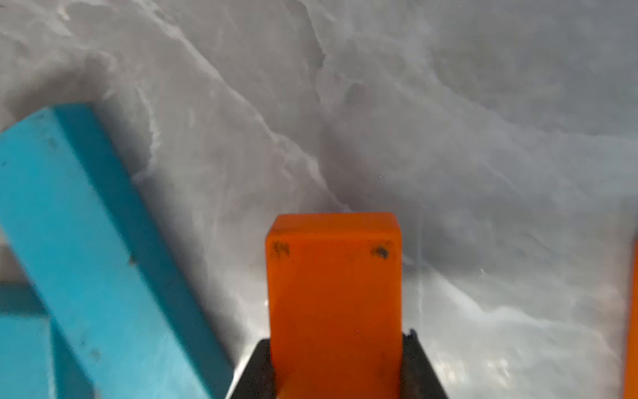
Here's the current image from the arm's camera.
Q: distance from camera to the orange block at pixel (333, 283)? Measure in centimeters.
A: It's about 8.7 cm away.
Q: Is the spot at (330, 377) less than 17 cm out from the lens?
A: Yes.
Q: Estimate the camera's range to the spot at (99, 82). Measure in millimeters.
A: 112 mm from the camera.
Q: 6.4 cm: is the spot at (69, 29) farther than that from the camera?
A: Yes.
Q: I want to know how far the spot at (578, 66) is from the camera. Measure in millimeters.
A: Somewhere near 98 mm.
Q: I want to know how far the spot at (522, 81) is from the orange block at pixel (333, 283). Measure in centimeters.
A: approx 7.4 cm
